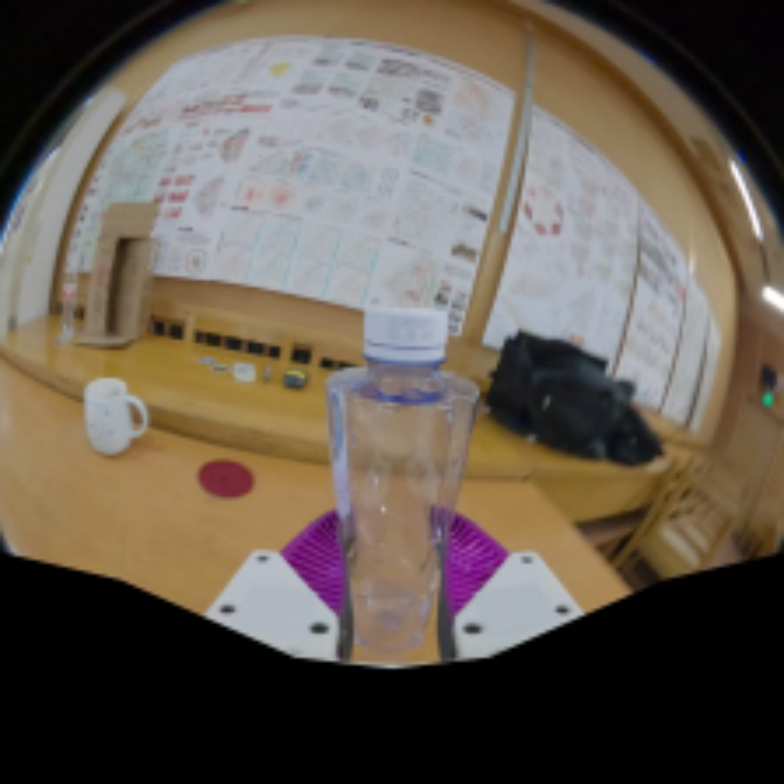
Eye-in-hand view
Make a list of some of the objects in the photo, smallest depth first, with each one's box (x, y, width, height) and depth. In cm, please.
- dark red coaster: [200, 462, 56, 35], 38.4 cm
- black backpack: [486, 332, 176, 134], 71.5 cm

